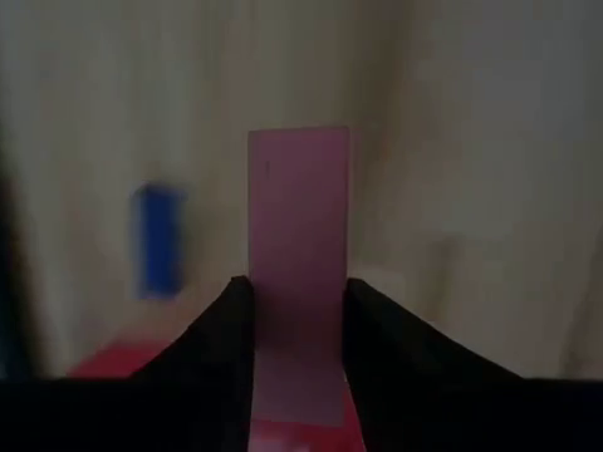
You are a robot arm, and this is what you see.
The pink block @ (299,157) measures 0.02 m across.
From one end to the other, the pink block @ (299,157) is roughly 0.07 m.
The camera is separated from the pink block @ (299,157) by 0.10 m.
